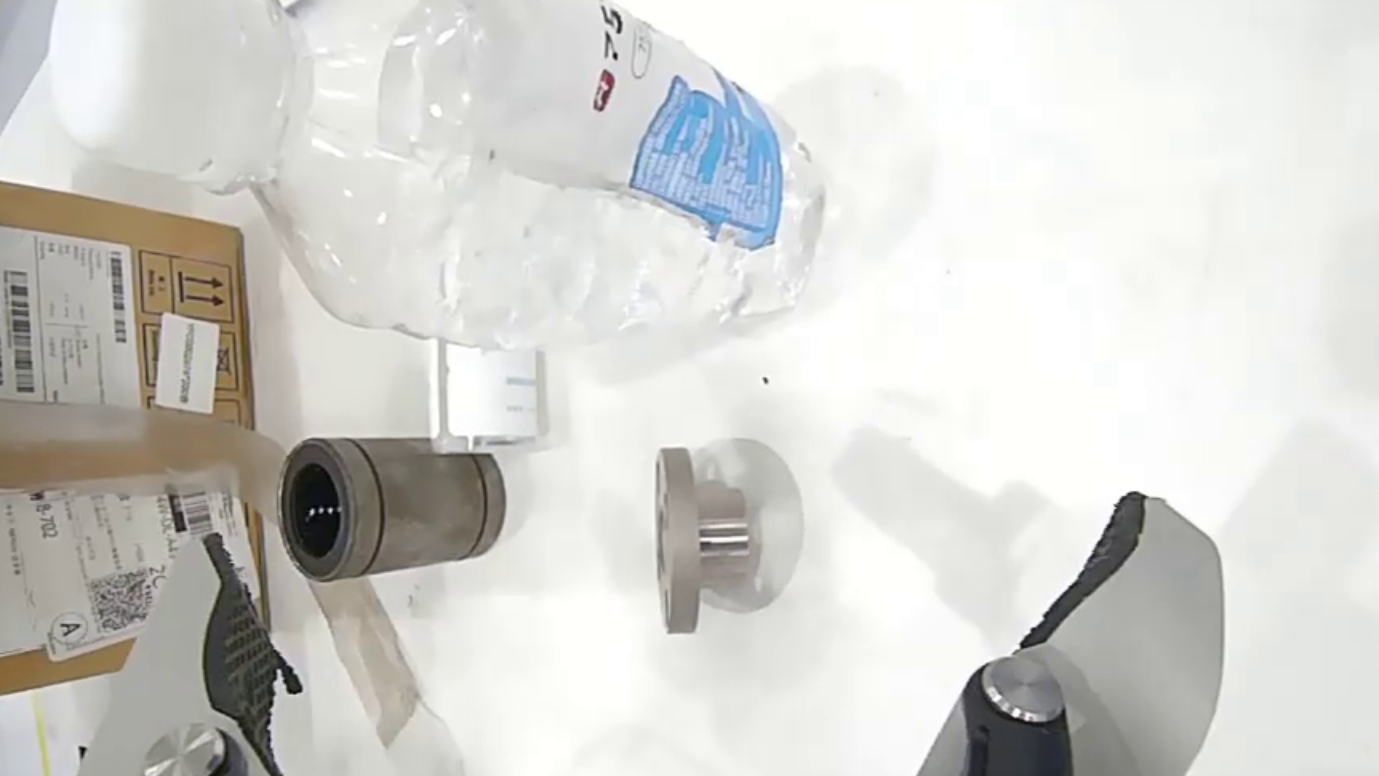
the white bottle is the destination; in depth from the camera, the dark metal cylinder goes closer
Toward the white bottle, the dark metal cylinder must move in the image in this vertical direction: up.
